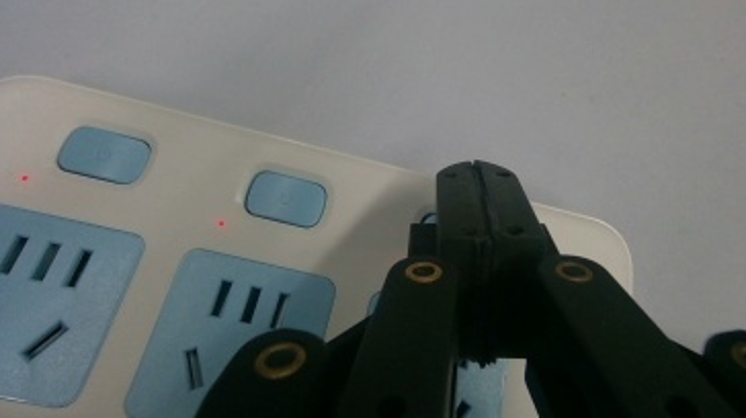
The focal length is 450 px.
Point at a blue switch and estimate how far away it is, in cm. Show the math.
Location: (105, 156)
Endpoints: (65, 145), (146, 165)
Apparent size = √((146 - 65)² + (165 - 145)²) = 83 px
Actual size ≈ 1.8 cm
Distance from the camera = focal length · actual size / apparent size = 450 · 1.8 / 83 = 9.8 cm
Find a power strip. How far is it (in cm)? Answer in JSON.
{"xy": [195, 232], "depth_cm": 10.1}
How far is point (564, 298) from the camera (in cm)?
6.5
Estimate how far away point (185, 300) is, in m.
0.095
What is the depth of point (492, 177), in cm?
9.8
